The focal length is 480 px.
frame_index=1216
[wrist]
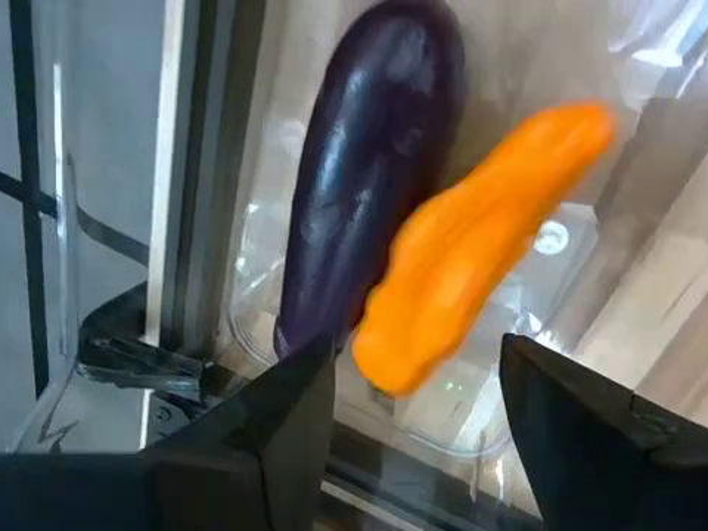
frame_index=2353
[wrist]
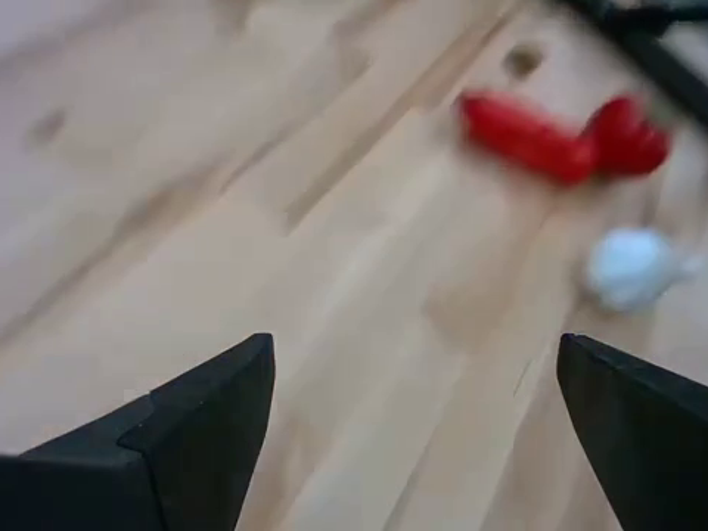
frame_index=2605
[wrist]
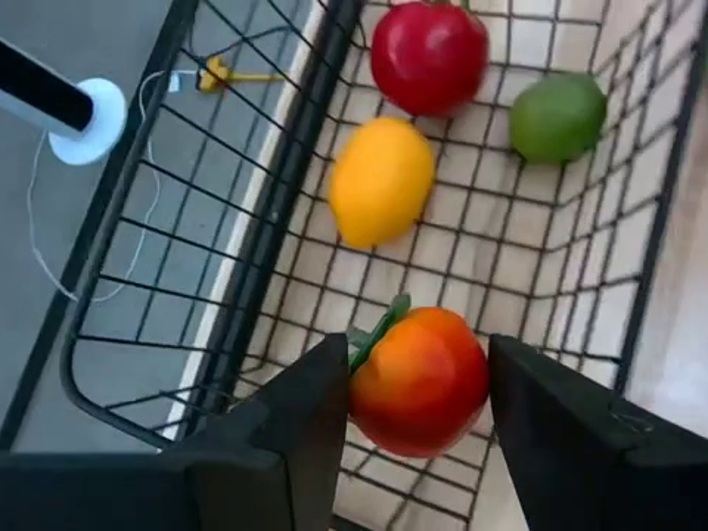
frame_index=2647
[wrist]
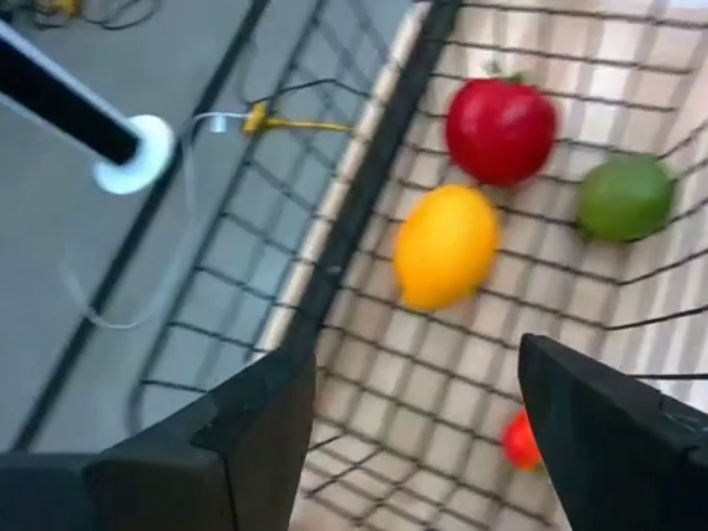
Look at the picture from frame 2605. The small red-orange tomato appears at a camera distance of one hundred one millimetres.
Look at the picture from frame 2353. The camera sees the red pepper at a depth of three hundred fifty-eight millimetres.
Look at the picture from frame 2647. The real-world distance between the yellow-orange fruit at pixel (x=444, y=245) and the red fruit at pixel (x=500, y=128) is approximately seventy-two millimetres.
